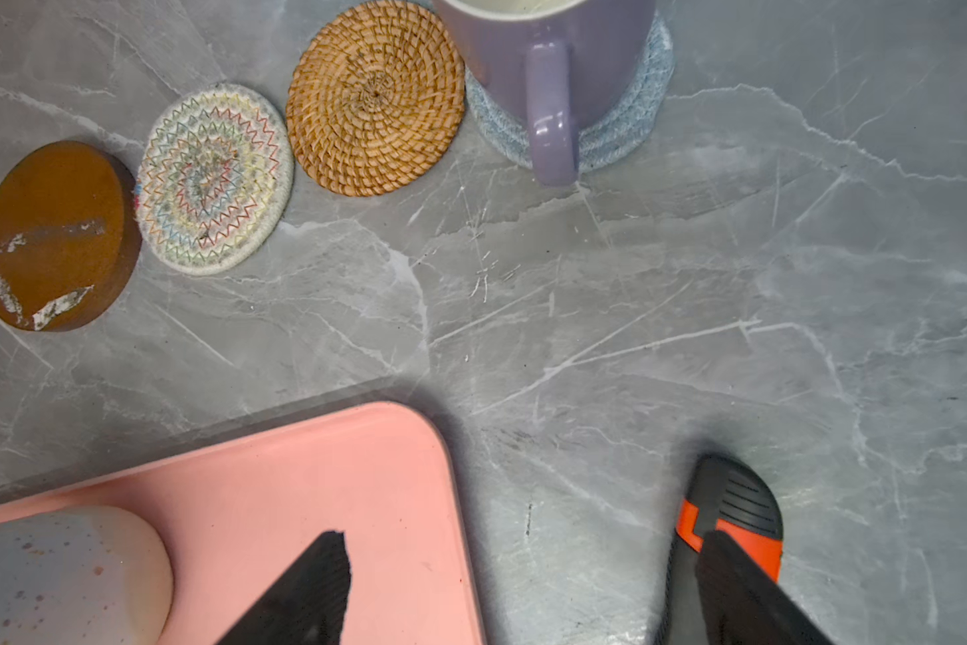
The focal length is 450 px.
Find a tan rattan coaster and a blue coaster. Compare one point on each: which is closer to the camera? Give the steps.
Tan rattan coaster: pixel (379, 76), depth ≈ 24.6 cm
Blue coaster: pixel (609, 140), depth ≈ 21.6 cm
Comparison: 21.6 < 24.6
Closer: blue coaster
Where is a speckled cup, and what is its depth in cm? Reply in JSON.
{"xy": [37, 598], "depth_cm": 17.6}
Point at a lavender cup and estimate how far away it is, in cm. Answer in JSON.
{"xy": [565, 24], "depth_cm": 14.0}
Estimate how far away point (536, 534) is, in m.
0.206
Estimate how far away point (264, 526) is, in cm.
22.8
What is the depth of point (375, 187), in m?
0.238
